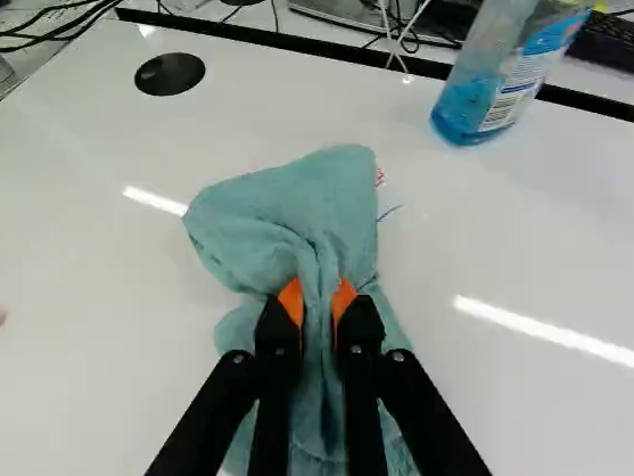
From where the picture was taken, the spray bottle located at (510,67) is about 8.7 in away.
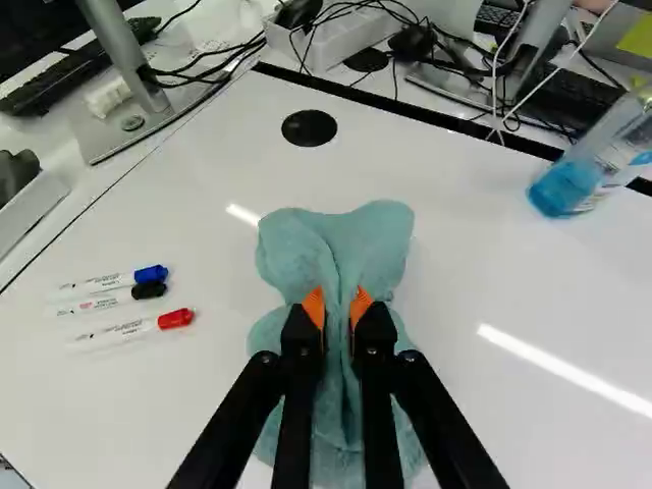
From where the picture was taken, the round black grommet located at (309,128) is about 15.3 in away.
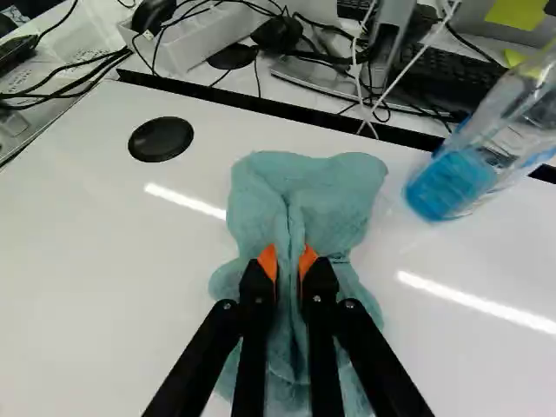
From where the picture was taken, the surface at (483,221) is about 9.2 in away.
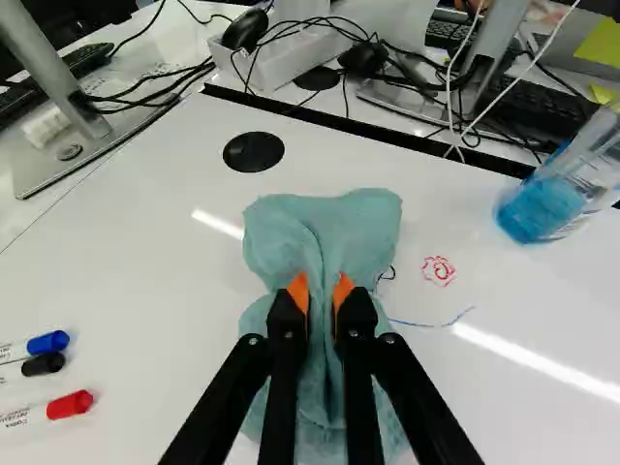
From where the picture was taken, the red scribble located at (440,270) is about 9.7 in away.
